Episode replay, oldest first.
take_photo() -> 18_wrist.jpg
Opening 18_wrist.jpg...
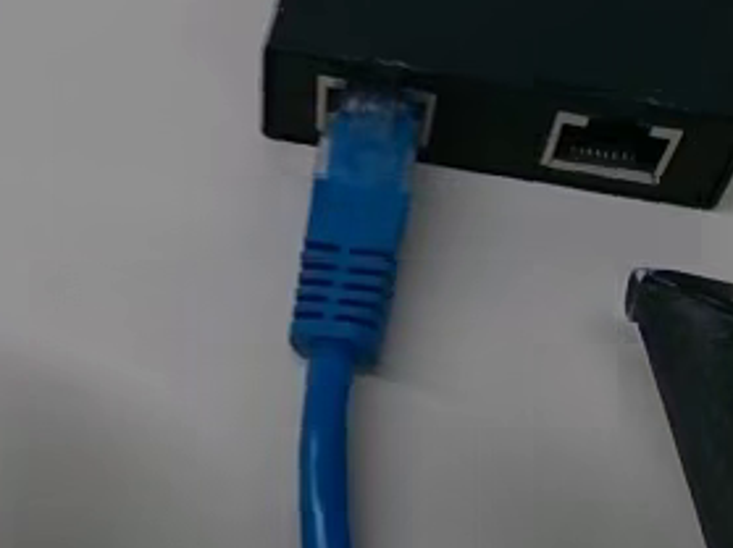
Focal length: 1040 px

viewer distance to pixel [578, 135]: 13.1 cm
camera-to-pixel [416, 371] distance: 12.5 cm
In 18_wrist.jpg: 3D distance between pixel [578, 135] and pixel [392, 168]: 2.4 cm
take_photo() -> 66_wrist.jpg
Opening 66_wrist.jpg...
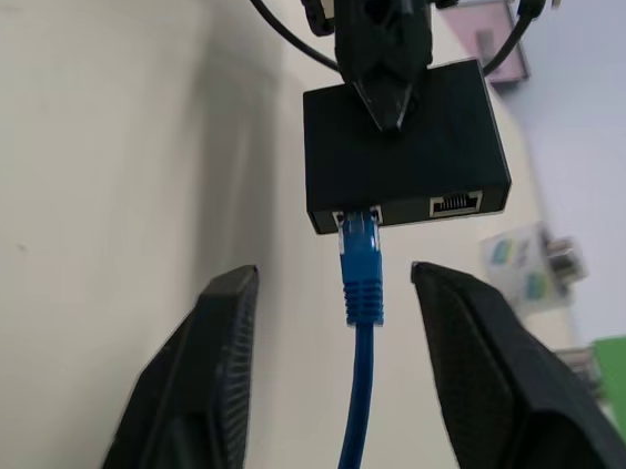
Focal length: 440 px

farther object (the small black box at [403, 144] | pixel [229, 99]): pixel [229, 99]
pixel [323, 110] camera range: 14.4 cm
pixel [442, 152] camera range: 13.1 cm
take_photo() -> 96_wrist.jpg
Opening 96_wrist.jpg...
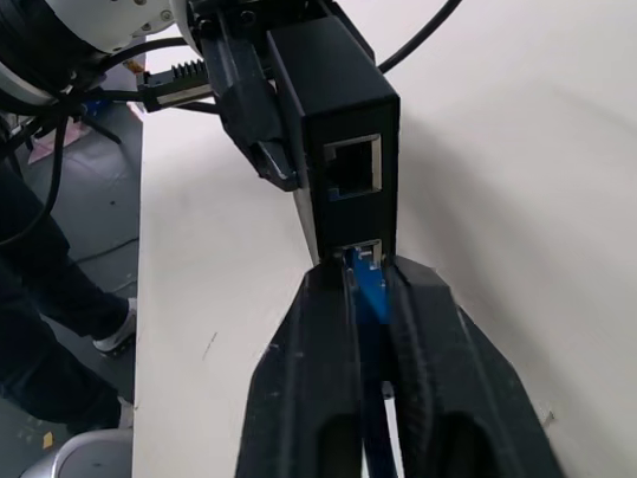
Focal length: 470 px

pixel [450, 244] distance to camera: 22.2 cm
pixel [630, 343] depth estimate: 17.0 cm
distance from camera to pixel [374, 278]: 9.2 cm
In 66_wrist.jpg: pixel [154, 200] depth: 17.2 cm
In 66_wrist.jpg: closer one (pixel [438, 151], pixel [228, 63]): pixel [438, 151]
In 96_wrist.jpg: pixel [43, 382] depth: 88.4 cm
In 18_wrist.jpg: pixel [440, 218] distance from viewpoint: 13.7 cm
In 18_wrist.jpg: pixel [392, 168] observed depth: 12.6 cm
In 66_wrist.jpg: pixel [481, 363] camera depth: 6.8 cm
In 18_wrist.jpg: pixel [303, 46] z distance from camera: 12.7 cm
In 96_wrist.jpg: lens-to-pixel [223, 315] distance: 24.5 cm
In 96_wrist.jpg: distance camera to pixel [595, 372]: 16.8 cm
